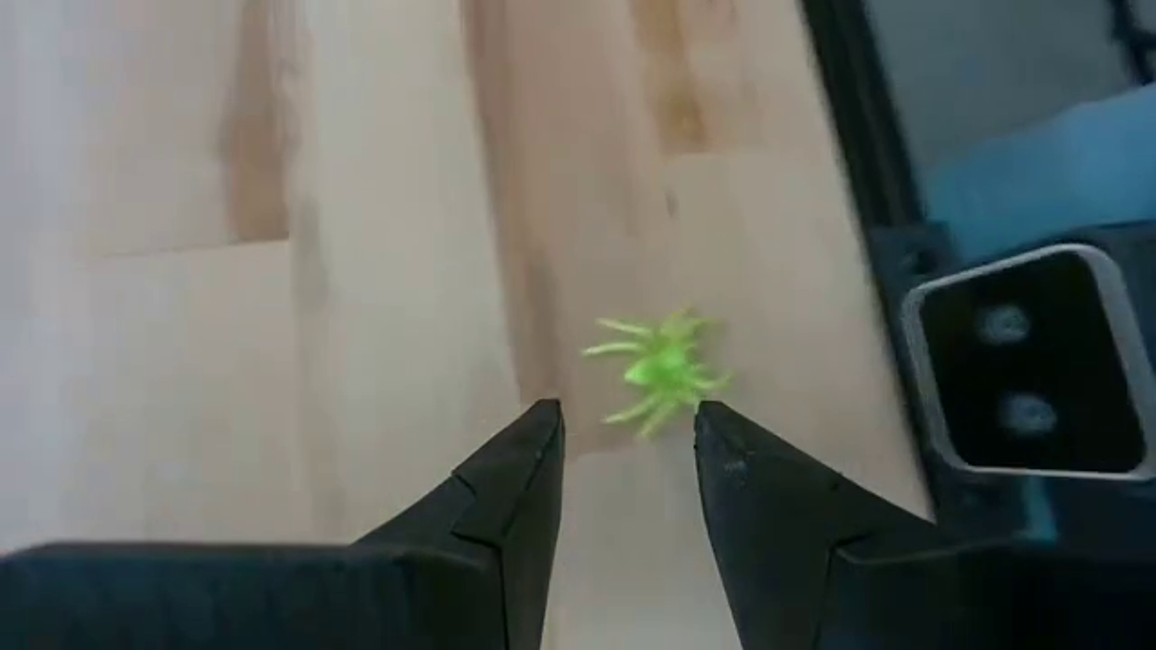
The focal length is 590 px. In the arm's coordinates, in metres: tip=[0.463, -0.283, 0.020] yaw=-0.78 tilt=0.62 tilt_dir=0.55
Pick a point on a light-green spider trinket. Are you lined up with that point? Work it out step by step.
Light-green spider trinket: at (660, 369)
Going straight down, the gripper lands at: (609, 440)
Offset right in the picture ≈ 0.011 m
Offset up in the picture ≈ 0.017 m
Picture right, in the arm's axes = (cos(yaw), sin(yaw)) = (cos(-0.78), sin(-0.78)) = (0.711, -0.703)
Picture up, in the arm's axes = (-sin(yaw), cos(yaw)) = (0.703, 0.711)
Move = offset right * picture right + offset up * picture up = 0.011 * (0.711, -0.703) + 0.017 * (0.703, 0.711) = (0.020, 0.004) m
New position = tip + move = (0.463, -0.283) + (0.020, 0.004) = (0.483, -0.279) m
Length of the move = sqrt(0.020^2 + 0.004^2) = 0.02040 m
Lined up (within 0.02 m)? 0.02040 >= 0.02, so no
